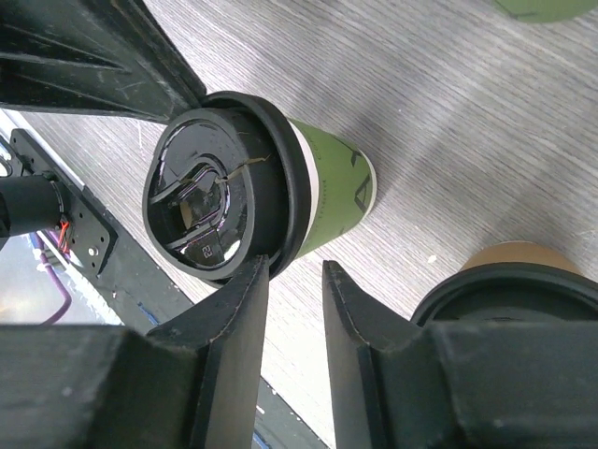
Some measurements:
How far would the fingers have to move in a straight line to touch the black lid seen at 509,290?
(A) 14.6 centimeters (B) 8.0 centimeters (C) 4.4 centimeters
B
